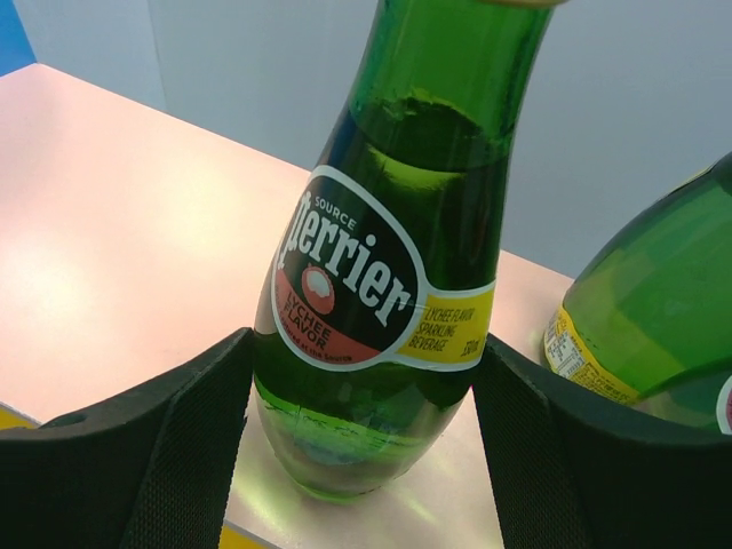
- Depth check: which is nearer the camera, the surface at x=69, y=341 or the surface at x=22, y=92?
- The surface at x=69, y=341
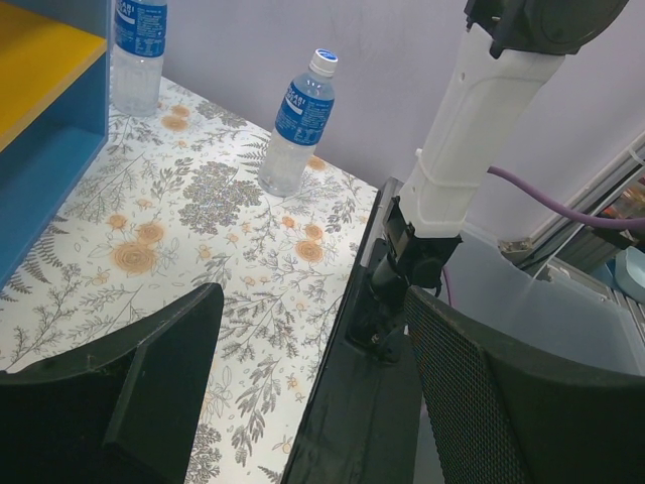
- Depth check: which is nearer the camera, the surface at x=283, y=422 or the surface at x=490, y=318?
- The surface at x=283, y=422
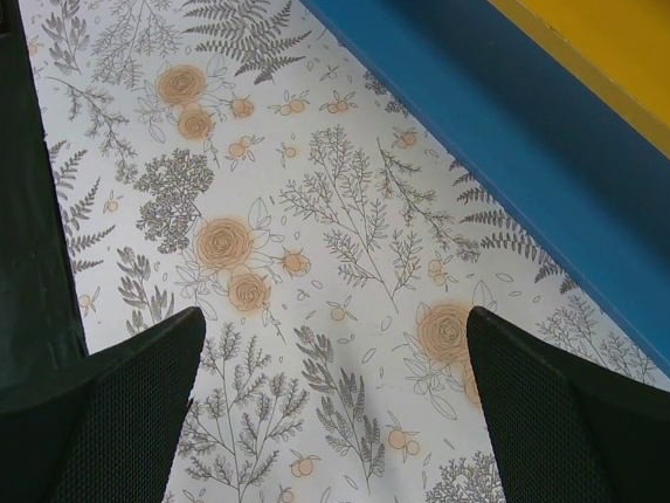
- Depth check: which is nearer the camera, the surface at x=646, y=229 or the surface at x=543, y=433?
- The surface at x=543, y=433
